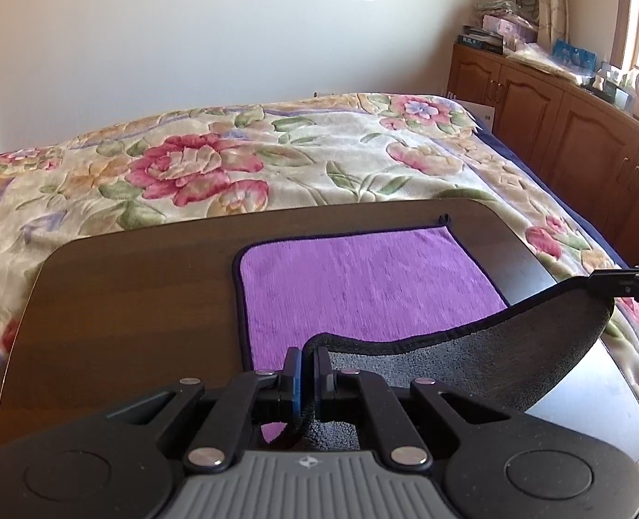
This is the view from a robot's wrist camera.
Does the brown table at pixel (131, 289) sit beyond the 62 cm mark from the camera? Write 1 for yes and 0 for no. 0
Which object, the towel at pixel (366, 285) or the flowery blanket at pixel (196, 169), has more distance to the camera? flowery blanket
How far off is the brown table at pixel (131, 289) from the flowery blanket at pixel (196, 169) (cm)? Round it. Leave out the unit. 32
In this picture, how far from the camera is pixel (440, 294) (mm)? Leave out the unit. 354
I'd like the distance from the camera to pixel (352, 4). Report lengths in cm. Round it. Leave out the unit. 128
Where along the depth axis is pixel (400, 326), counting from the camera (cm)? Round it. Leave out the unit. 32
